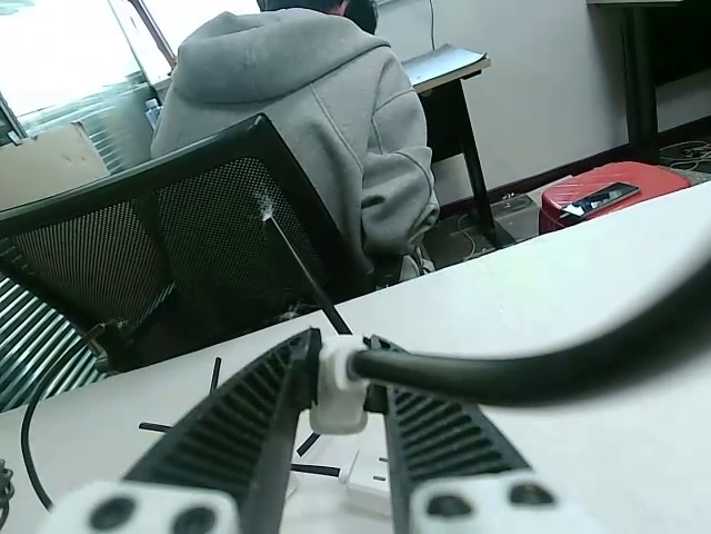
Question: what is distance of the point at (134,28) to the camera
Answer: approximately 141.3 cm

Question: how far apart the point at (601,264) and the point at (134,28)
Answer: approximately 144.9 cm

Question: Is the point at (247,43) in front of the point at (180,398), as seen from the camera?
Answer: nope

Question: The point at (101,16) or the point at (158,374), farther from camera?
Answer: the point at (101,16)

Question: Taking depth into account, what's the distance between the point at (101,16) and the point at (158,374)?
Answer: approximately 124.9 cm

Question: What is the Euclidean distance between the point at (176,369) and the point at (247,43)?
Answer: approximately 37.0 cm

